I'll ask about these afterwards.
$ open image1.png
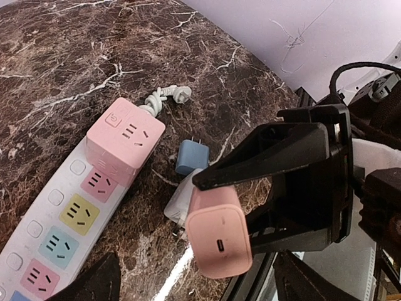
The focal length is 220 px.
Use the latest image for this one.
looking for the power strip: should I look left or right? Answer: Left.
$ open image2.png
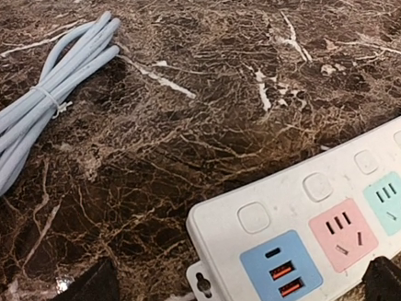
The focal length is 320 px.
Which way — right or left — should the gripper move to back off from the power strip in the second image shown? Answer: Left.
